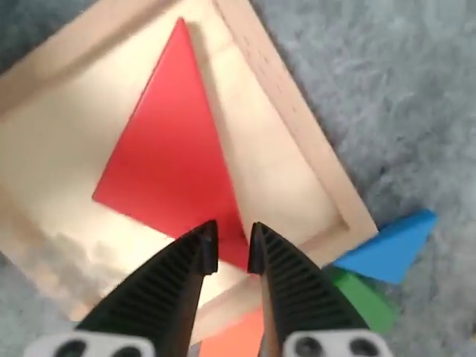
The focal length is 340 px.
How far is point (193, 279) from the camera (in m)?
0.10
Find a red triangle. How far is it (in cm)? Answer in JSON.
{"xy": [166, 178], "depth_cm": 12.3}
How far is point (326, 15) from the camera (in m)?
0.12
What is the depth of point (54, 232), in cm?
13.0
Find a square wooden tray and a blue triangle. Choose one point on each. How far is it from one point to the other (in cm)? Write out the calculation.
Square wooden tray: pixel (68, 98), depth ≈ 11.8 cm
Blue triangle: pixel (384, 258), depth ≈ 13.7 cm
Offset across the image ≈ 13.3 cm
Depth offset = 13.7 − 11.8 = 1.9 cm
Distance = √(offset across the image² + depth offset²) = √(13.3² + 1.9²) = 13.4 cm
